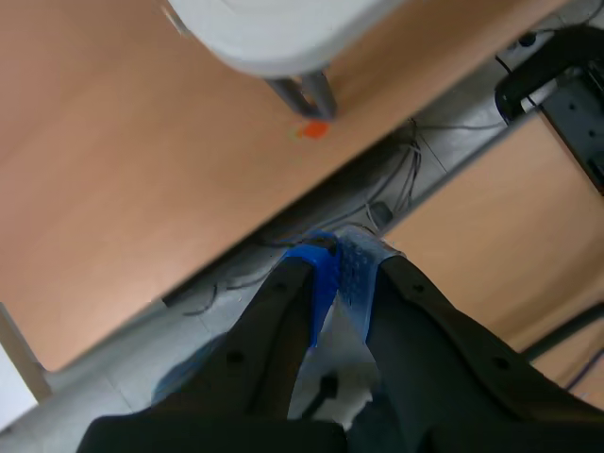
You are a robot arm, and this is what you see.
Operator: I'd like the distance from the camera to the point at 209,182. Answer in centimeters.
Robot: ~44.4 cm
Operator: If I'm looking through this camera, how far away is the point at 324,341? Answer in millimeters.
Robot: ~1191 mm
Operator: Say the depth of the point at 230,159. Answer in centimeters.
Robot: ~43.6 cm
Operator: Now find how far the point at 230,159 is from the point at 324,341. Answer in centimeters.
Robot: ~88.2 cm
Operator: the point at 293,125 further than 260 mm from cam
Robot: Yes
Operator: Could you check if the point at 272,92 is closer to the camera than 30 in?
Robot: Yes
